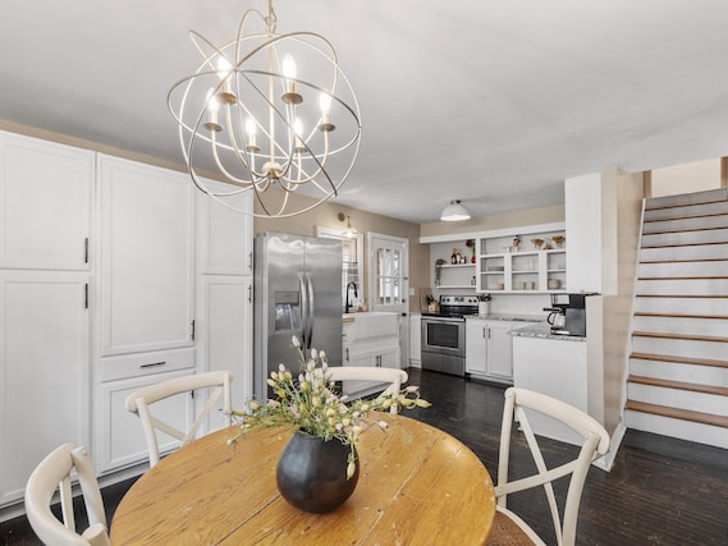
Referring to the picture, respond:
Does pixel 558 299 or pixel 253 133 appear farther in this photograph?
pixel 558 299

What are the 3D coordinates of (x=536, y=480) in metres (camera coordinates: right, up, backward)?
(0.62, -0.74, -1.32)

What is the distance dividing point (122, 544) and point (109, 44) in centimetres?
189

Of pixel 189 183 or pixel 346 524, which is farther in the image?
pixel 189 183

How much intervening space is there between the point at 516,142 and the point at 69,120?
3033mm

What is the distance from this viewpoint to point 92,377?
7.74 feet

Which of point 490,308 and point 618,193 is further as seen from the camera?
point 490,308

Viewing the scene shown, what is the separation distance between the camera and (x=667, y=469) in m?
2.57

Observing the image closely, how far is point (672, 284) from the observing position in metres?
4.00

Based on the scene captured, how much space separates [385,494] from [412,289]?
4910 mm

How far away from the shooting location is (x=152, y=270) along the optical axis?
8.57ft

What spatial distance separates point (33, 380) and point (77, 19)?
189 centimetres

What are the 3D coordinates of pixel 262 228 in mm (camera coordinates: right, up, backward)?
(-1016, 451, -3783)

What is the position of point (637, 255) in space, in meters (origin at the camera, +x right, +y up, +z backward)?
(3.27, 0.21, -4.38)

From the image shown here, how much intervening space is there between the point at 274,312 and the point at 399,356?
2.42 metres

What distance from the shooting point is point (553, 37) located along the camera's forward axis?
1576 mm

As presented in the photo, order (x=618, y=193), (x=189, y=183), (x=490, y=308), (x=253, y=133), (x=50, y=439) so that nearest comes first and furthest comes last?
(x=253, y=133)
(x=50, y=439)
(x=189, y=183)
(x=618, y=193)
(x=490, y=308)

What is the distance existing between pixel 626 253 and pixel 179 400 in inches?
168

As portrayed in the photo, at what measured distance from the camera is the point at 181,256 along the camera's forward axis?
8.99ft

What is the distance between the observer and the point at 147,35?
5.24 ft

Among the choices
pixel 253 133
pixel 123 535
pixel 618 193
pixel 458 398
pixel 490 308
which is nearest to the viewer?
pixel 123 535

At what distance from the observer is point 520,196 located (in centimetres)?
434

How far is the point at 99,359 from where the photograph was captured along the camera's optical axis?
2381mm
